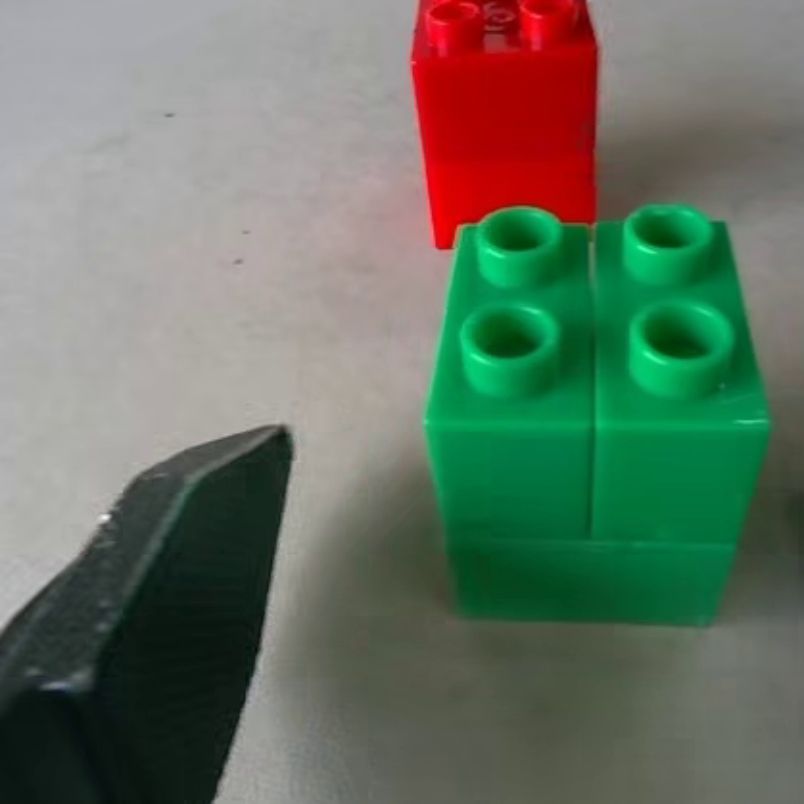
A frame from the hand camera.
[request] How far should the jaws open to grab the green cube at <511, 405>?
[reply] 16 millimetres
[request] how far apart the green cube at <511, 405> and the small red plastic studded brick at <505, 54>
[reply] 76 millimetres
[request] Please estimate the real-world length of the green cube at <511, 405>, taking its longest visible dimension.
[reply] 38 millimetres
[request] I want the one farther from the camera, the green cube at <511, 405> or the small red plastic studded brick at <505, 54>.
[reply] the small red plastic studded brick
